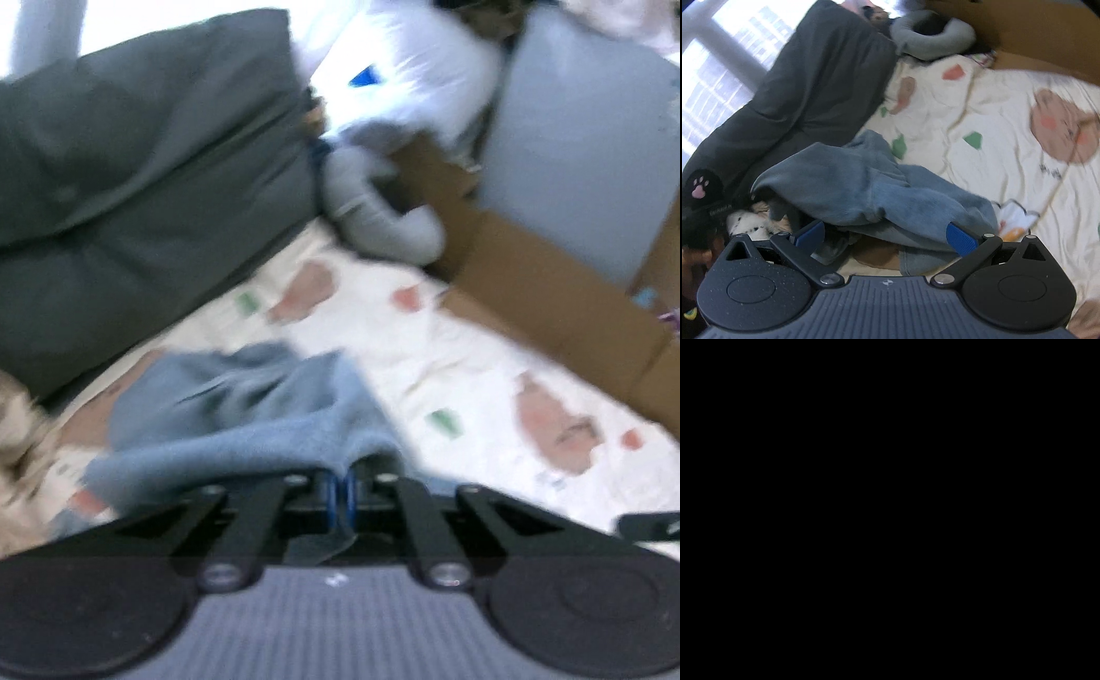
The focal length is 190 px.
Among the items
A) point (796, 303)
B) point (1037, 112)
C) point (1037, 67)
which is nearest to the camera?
point (796, 303)

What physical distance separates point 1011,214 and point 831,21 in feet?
2.517

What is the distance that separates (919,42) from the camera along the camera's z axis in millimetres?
506

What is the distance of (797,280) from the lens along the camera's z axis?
51 mm

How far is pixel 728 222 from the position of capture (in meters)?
0.439

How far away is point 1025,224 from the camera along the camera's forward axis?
24.0cm

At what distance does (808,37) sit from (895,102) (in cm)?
40.1

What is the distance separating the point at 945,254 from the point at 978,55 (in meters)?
0.600

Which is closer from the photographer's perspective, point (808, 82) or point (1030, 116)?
point (1030, 116)

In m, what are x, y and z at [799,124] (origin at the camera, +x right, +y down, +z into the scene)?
(-0.306, -0.171, 0.603)

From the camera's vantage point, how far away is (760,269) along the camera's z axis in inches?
2.05

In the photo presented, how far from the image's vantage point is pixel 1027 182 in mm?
279

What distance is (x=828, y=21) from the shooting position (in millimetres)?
500

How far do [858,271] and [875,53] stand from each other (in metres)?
0.675

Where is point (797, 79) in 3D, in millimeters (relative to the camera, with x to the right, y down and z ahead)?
(-305, -321, 540)

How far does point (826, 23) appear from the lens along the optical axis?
50.0 centimetres

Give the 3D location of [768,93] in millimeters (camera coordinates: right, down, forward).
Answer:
(-405, -273, 519)

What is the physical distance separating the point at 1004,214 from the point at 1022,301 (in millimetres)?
287

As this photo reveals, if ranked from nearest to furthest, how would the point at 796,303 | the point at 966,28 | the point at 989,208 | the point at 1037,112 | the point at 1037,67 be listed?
the point at 796,303, the point at 989,208, the point at 1037,112, the point at 1037,67, the point at 966,28

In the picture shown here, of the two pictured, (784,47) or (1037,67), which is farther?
(784,47)

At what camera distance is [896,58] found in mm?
612

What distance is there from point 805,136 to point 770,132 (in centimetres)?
12.7

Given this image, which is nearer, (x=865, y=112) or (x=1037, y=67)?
(x=1037, y=67)
